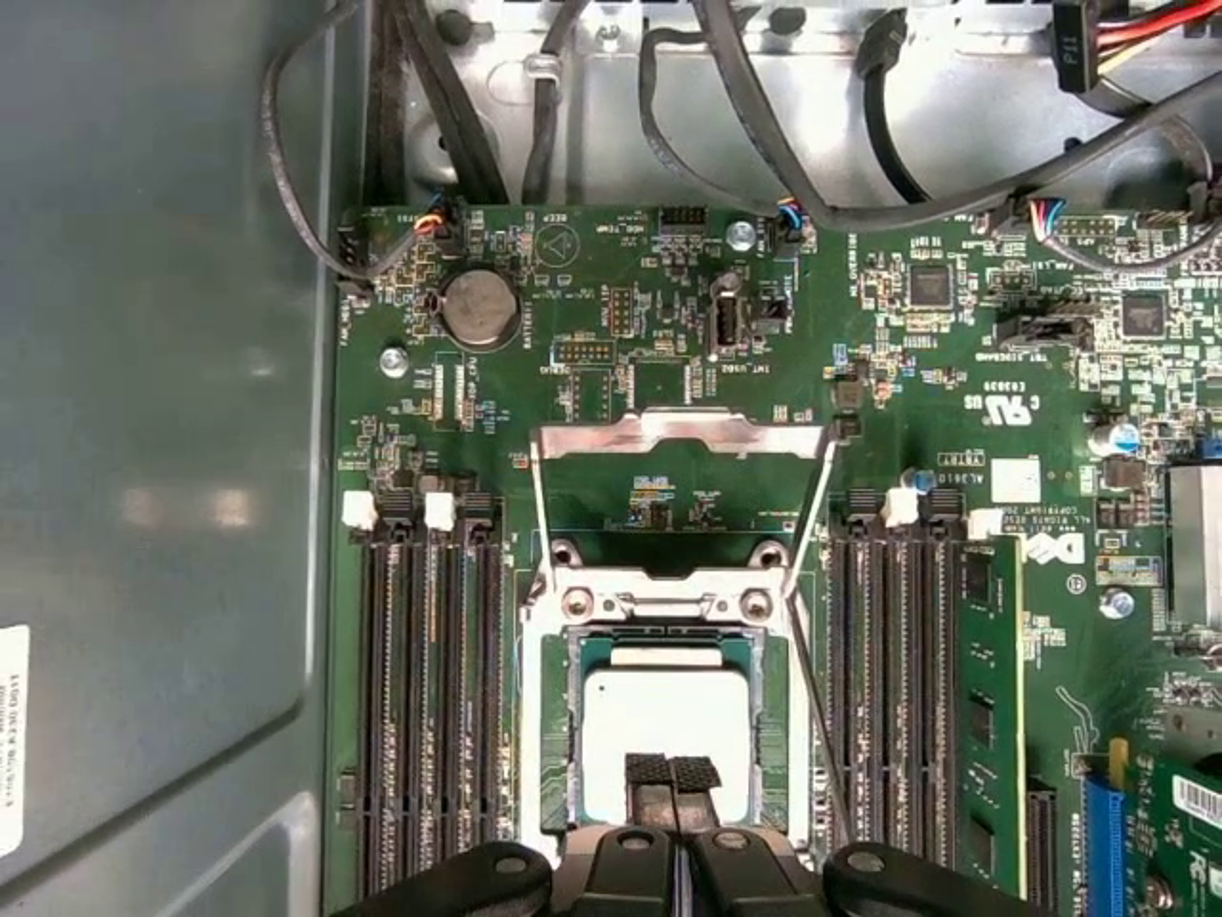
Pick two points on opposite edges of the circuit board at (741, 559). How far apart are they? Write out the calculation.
True span ≈ 22.5 cm
Edge pixels: (333, 556), (1169, 563)
Apparent span = sqrt((1169 - 333)^2 + (563 - 556)^2) = 836 px
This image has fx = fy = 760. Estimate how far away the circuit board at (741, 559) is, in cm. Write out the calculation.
Depth = focal length * true span / apparent span = 760 * 22.5 / 836 = 20.5 cm
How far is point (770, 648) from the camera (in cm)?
20.0
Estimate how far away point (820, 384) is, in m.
0.205
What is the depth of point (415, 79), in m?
0.226
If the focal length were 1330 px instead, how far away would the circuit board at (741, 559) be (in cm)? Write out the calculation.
Depth = focal length * true span / apparent span = 1330 * 22.5 / 836 = 35.8 cm
